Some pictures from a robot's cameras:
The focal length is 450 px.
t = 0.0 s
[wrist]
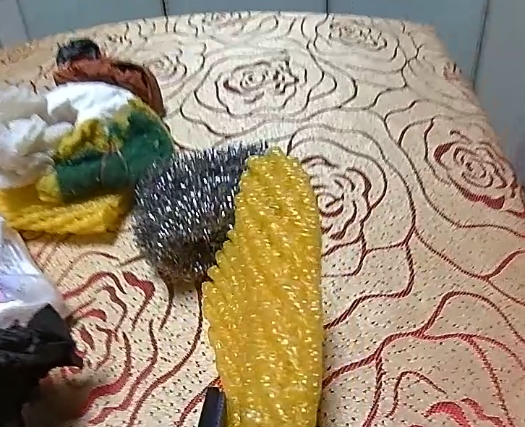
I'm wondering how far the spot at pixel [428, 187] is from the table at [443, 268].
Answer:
56 millimetres
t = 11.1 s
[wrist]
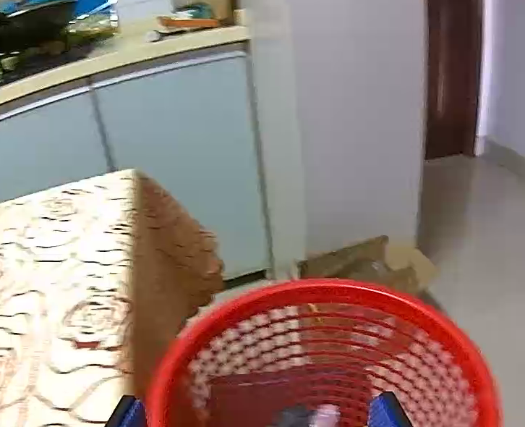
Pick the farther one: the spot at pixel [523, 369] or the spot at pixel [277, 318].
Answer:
The spot at pixel [523, 369]
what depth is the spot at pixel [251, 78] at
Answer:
1090 millimetres
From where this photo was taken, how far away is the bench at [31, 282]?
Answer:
353 millimetres
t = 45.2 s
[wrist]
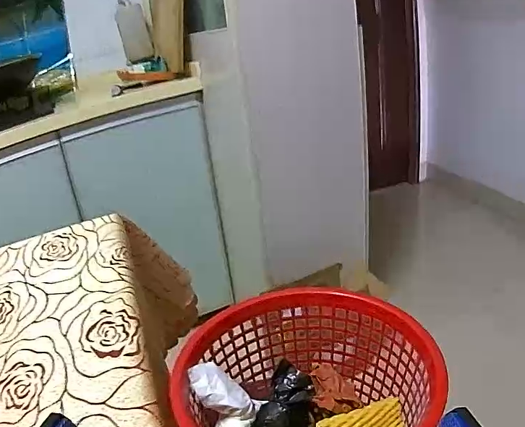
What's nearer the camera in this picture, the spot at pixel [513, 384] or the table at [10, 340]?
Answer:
The table at [10, 340]
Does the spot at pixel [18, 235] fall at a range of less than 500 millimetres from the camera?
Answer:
No
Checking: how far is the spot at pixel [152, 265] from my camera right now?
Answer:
669 millimetres
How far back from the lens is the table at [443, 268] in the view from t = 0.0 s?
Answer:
181 millimetres
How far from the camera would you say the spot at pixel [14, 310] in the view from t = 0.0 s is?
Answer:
146 millimetres
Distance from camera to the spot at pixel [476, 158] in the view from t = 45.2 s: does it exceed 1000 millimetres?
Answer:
Yes
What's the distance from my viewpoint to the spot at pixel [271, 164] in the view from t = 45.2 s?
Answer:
1016 millimetres
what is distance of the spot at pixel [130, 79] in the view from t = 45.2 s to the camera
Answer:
1172 millimetres
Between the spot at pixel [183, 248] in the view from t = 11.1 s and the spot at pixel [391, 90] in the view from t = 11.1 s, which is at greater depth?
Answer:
The spot at pixel [391, 90] in the view from t = 11.1 s
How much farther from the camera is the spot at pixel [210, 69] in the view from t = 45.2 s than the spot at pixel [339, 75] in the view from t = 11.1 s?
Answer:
180 millimetres
